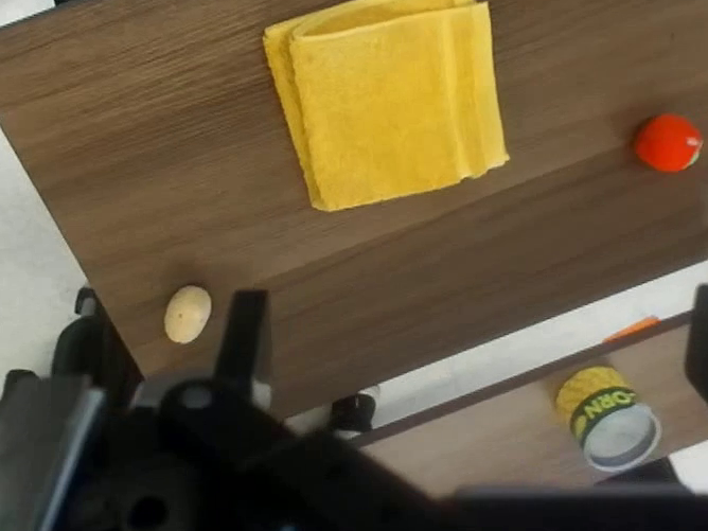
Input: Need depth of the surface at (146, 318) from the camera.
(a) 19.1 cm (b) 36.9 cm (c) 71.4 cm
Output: (c)
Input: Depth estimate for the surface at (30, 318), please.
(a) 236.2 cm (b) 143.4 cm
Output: (b)
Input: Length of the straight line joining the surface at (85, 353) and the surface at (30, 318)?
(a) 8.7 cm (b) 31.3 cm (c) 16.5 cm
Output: (c)
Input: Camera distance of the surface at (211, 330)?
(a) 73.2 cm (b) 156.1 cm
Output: (a)
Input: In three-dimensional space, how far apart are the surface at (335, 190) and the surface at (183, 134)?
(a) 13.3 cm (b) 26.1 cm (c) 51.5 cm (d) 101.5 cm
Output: (a)
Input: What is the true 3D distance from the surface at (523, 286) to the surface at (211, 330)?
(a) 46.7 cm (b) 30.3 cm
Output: (b)
